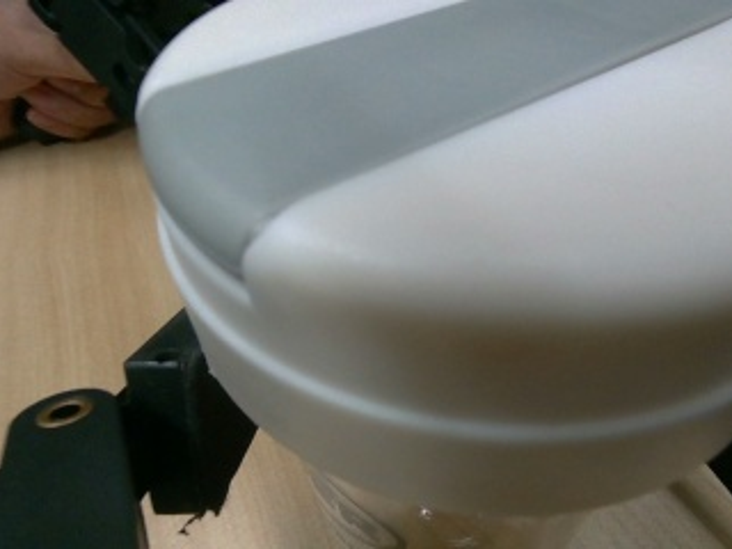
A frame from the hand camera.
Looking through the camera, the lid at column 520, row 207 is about 1.7 inches away.
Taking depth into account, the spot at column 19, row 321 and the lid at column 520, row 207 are 9.0 inches apart.
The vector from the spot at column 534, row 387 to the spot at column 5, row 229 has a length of 11.3 inches.
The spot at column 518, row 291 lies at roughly 1.6 inches from the camera.
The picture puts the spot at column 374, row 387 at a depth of 1.8 inches.
